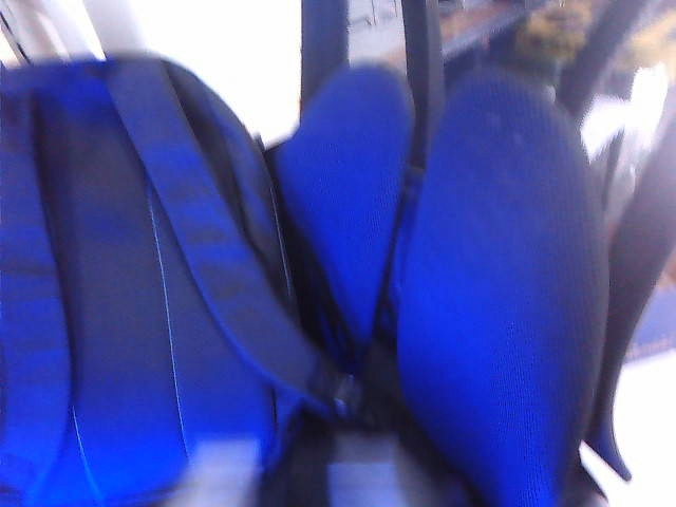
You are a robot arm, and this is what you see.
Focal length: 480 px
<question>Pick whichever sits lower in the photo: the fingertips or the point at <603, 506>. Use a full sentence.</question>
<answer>The point at <603, 506> is lower in the photo.</answer>
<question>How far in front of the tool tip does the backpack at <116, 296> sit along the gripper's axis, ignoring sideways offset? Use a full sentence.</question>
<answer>The forward distance from the fingertips along the approach axis to the backpack at <116, 296> is 12.3 in.</answer>
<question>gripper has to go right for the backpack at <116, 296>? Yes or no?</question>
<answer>no</answer>
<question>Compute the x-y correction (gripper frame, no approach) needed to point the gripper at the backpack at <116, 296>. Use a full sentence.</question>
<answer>In the gripper frame, pointing the fingers straight at the backpack at <116, 296> calls for a shift of 8.6 in left and 7.9 in down.</answer>
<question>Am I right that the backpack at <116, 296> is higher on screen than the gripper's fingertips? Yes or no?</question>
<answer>Yes.</answer>
